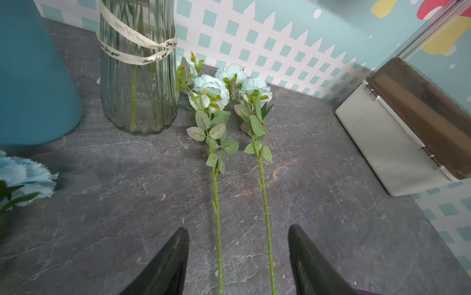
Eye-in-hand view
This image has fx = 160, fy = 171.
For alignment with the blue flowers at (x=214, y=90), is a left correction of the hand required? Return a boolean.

True

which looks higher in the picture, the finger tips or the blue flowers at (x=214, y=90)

The blue flowers at (x=214, y=90)

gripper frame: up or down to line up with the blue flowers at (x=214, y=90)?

up

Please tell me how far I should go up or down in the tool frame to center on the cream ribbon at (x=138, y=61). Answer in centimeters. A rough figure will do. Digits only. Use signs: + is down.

-8

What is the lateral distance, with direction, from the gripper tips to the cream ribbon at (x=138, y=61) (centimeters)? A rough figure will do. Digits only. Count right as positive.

-10

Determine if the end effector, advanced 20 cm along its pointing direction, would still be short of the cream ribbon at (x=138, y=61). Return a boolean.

False

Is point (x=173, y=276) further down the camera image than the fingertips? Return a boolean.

True

